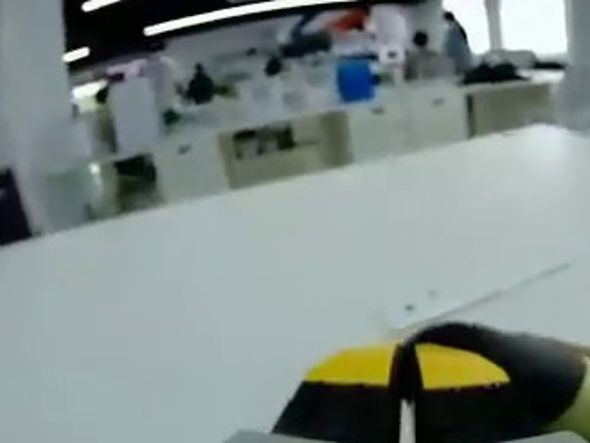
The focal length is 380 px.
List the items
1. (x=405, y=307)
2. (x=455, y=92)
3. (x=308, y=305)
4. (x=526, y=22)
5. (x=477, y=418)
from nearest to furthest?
(x=477, y=418) < (x=405, y=307) < (x=308, y=305) < (x=455, y=92) < (x=526, y=22)

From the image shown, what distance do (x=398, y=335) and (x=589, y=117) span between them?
2.460 m

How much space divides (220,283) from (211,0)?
615.8 centimetres

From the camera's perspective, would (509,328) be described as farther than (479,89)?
No

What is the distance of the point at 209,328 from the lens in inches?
16.69

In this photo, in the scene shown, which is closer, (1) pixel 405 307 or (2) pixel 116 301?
(1) pixel 405 307

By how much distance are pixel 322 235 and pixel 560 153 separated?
22.60 inches

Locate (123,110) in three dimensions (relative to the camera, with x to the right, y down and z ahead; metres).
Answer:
(-1.032, -0.587, 2.004)

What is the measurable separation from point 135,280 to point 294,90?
1.908 metres

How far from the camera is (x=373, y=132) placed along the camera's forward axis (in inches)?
85.21

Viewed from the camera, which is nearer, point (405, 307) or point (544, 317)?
point (544, 317)

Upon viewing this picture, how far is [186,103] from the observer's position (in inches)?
166.65

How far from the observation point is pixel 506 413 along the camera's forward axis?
66 millimetres

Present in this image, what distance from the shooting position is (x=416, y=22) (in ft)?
16.989

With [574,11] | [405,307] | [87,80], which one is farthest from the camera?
[87,80]

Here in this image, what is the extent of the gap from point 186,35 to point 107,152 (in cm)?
452.3

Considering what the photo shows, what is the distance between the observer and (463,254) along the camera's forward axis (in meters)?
0.442

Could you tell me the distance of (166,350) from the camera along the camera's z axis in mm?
398

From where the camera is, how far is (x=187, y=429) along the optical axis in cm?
29.0

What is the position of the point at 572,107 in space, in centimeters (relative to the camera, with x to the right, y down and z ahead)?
(173.1, -71.5, 187.5)

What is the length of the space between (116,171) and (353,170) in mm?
3384

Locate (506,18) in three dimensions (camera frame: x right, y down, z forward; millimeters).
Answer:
(3064, -3091, 4555)

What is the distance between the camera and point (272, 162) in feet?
14.228
